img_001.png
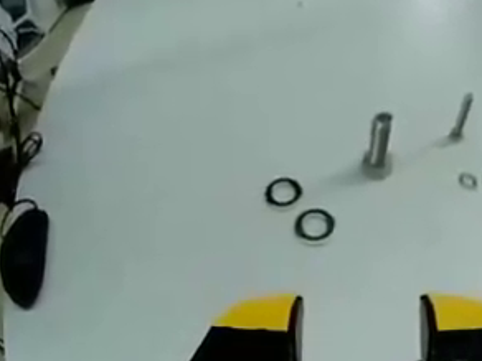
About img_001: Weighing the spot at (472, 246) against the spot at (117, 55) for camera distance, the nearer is the spot at (472, 246).
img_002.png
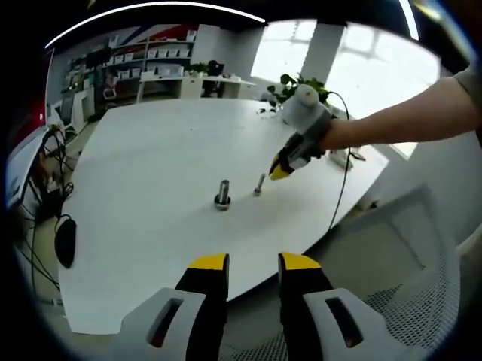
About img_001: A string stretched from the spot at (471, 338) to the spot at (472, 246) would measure 23.6 centimeters.
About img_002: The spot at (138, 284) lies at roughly 17.3 centimeters from the camera.
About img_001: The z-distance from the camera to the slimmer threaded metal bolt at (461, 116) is 30.3 centimeters.
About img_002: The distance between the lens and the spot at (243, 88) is 270.8 centimeters.
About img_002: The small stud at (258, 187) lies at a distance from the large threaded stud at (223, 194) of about 10.8 centimeters.
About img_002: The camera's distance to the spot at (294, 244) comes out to 31.3 centimeters.
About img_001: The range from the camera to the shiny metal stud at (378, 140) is 28.9 centimeters.
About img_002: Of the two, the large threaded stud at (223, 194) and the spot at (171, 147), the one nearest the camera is the large threaded stud at (223, 194).
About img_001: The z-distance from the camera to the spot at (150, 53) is 55.1 centimeters.
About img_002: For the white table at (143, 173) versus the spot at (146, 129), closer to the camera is the white table at (143, 173).
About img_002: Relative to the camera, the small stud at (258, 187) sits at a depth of 39.7 centimeters.
